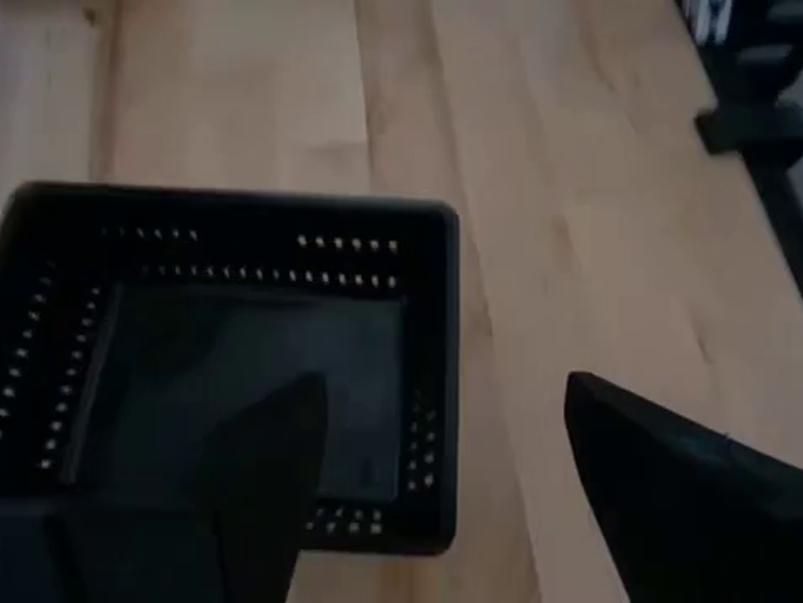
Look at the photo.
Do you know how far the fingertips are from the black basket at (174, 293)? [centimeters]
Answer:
19.6 centimeters
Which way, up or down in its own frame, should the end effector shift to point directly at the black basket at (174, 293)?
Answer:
down
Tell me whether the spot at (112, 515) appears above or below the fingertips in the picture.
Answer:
below
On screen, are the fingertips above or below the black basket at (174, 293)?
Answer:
below
